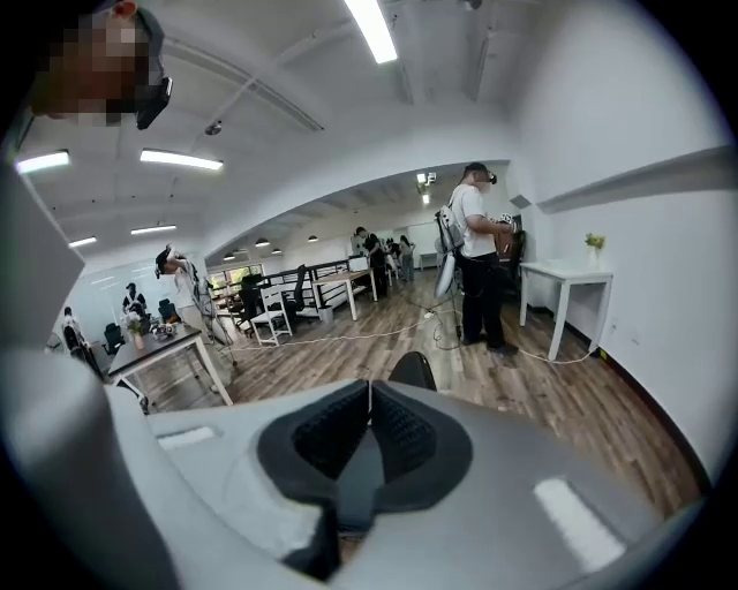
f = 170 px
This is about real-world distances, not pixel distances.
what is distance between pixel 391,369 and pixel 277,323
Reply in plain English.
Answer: From pixel 391,369 to pixel 277,323 it is 2.80 meters.
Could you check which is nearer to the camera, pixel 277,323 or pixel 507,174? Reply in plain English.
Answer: Comparing how far pixel 277,323 and pixel 507,174 are from the camera, the nearer is pixel 507,174.
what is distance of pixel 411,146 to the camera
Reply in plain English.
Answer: Seen from the camera, pixel 411,146 lies at a depth of 2.15 meters.
